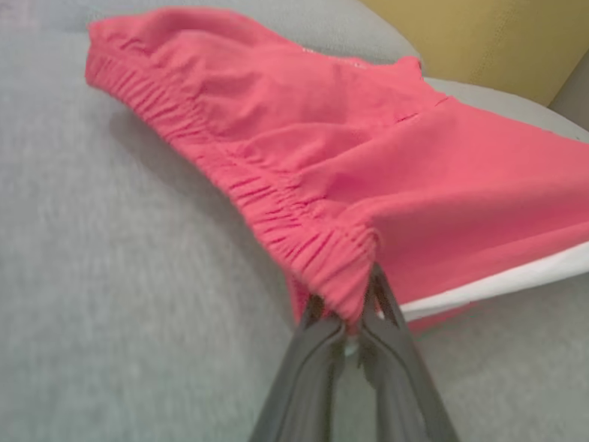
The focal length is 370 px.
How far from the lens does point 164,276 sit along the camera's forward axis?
0.119 metres

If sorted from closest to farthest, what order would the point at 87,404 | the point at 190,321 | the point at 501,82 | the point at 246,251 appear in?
the point at 87,404, the point at 190,321, the point at 246,251, the point at 501,82

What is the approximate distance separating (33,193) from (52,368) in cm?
6.3

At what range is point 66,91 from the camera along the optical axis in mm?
179

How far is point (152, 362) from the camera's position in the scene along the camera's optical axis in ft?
0.328

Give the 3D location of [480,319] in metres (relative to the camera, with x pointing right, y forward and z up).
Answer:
(0.076, 0.138, -0.040)

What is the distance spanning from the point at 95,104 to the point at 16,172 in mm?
52

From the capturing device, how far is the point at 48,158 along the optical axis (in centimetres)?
14.5

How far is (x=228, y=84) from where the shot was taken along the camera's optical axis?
174mm

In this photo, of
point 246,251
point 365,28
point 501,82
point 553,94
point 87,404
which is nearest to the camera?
point 87,404

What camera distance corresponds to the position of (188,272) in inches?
4.79

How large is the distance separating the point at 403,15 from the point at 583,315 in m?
0.744

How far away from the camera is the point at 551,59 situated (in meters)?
0.660

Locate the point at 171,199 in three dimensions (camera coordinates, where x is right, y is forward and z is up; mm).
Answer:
(-44, 143, 8)

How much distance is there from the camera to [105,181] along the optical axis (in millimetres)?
142

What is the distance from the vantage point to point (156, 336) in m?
0.105

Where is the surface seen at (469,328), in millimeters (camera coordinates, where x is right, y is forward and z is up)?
(69, 134, -42)

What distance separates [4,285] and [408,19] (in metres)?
0.807

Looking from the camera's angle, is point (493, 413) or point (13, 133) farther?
point (13, 133)

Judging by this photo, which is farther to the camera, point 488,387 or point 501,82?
point 501,82

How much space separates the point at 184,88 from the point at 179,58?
2.1 cm

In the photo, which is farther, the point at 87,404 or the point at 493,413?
the point at 493,413
